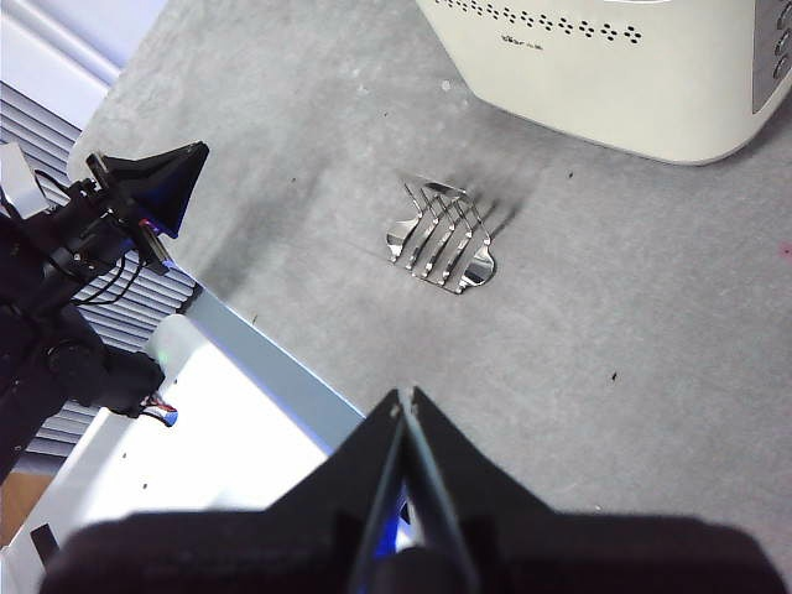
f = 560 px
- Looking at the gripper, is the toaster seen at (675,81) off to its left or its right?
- right
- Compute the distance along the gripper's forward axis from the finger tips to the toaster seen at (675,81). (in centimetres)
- 23.1 cm
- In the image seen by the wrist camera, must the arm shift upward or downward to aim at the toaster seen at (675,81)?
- up
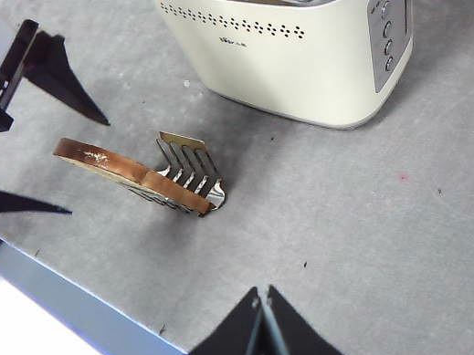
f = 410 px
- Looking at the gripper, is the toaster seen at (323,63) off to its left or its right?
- right
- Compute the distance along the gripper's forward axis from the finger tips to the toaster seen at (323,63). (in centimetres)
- 28.6 cm
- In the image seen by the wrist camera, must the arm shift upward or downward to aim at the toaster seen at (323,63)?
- up
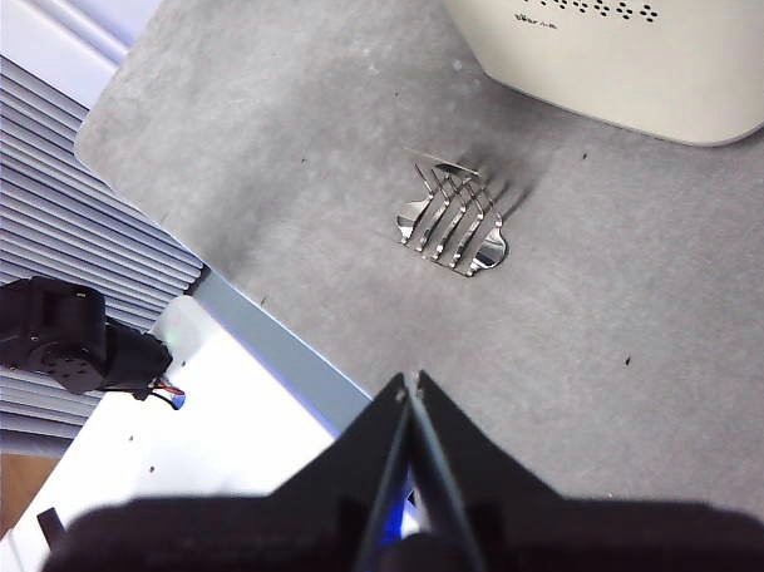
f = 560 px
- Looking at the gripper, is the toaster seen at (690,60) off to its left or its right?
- right
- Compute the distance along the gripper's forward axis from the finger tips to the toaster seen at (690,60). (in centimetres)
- 23.1 cm
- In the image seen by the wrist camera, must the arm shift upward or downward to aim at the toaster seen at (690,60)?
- up
